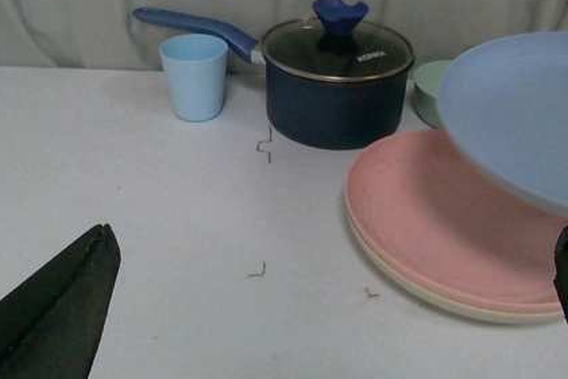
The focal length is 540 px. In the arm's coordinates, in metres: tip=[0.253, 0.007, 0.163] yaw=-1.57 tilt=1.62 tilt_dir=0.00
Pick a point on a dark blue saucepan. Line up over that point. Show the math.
Dark blue saucepan: at (333, 91)
Where the gripper would land: below the image
Error right in the image ~ 0.057 m
Error up in the image ~ 0.407 m
Image right, in the arm's axes = (cos(yaw), sin(yaw)) = (cos(-1.57), sin(-1.57)) = (0.001, -1.000)
Image up, in the arm's axes = (-sin(yaw), cos(yaw)) = (1.000, 0.001)
Move = error right * image right + error up * image up = 0.057 * (0.001, -1.000) + 0.407 * (1.000, 0.001) = (0.407, -0.057) m
New position = tip + move = (0.253, 0.007) + (0.407, -0.057) = (0.660, -0.050) m
Length of the move = sqrt(0.407**2 + (-0.057)**2) = 0.411 m
Lined up to begin with (within 0.02 m)? 0.411 >= 0.02, so no
